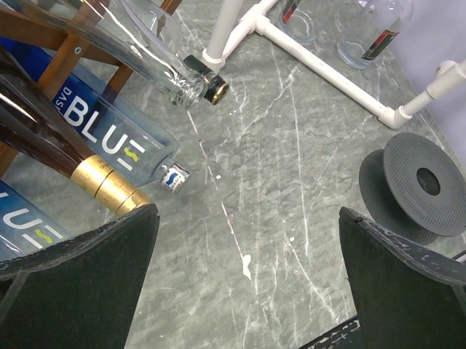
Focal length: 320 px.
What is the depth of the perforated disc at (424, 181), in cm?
53.3
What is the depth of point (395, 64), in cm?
81.0
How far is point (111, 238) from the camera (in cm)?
10.3
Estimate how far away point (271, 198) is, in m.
0.48
